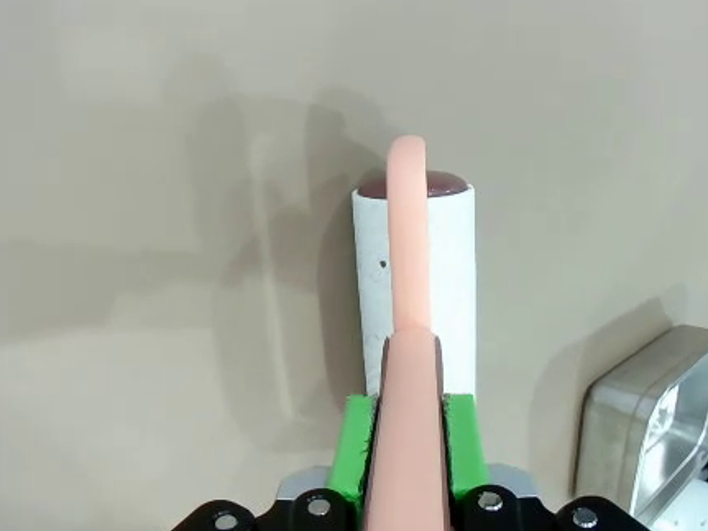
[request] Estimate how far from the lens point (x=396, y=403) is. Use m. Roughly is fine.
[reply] Roughly 0.14 m.
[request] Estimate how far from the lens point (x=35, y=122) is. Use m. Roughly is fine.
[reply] Roughly 0.16 m.
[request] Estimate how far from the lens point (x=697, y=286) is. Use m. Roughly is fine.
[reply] Roughly 0.48 m.
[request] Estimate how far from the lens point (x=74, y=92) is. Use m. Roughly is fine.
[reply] Roughly 0.16 m.
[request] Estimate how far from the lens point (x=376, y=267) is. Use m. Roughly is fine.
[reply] Roughly 0.21 m.
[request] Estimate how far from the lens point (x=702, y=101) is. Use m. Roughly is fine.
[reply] Roughly 0.43 m.
